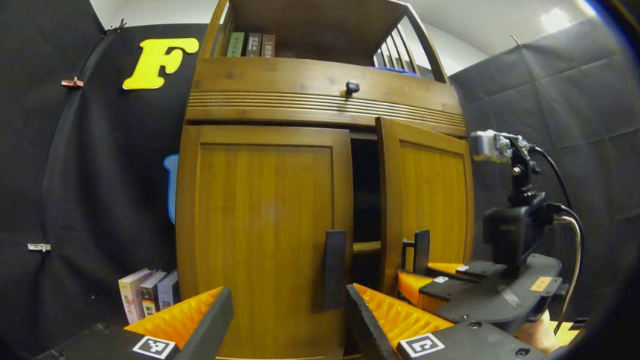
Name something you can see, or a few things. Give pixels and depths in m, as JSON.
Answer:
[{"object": "brown wooden shoe cabinet", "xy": [326, 95], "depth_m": 0.405}]

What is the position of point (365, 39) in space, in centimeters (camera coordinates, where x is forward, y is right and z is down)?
(76.1, 19.4, -59.0)

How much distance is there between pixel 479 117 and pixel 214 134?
1332mm

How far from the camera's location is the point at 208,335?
87 mm

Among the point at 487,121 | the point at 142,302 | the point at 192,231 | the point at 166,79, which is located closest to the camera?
the point at 192,231

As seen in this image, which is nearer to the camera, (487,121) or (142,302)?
(142,302)

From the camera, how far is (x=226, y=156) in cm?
35.4

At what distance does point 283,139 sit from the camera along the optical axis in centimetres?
37.5

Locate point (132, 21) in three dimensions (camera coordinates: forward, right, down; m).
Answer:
(0.702, -0.928, -0.951)

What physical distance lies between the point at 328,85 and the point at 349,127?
3.85 inches

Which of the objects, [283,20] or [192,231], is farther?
[283,20]

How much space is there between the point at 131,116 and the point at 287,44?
0.656m

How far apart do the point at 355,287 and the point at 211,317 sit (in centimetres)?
9.4

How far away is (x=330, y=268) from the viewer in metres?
0.339

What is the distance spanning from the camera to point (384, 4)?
1.885 ft

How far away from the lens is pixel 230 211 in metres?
0.345

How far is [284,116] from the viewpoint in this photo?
1.243 feet

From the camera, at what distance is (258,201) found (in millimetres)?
359
